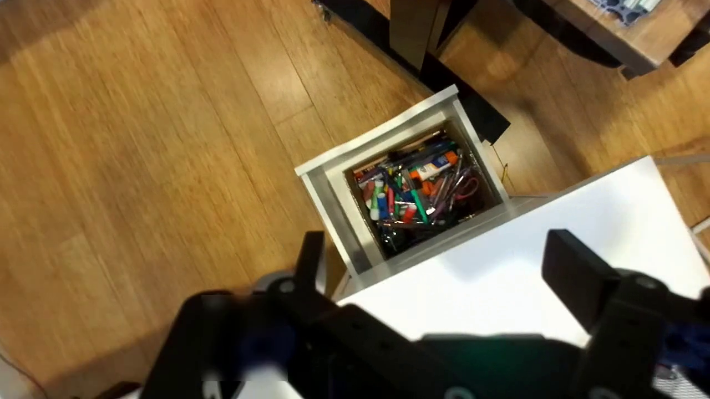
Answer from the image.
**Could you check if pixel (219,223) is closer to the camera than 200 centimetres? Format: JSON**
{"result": true}

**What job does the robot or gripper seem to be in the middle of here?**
Possibly opening or closing a drawer

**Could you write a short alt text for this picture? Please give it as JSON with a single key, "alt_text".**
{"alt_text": "View from above of an open white drawer holding a jumble of colourful small items, over a wood-look floor, with dark gripper parts in the foreground."}

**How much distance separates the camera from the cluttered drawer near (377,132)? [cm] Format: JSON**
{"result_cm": 76.0}

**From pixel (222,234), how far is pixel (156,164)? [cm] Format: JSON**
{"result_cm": 28.8}

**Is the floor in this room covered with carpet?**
No, it's wood-look planks.

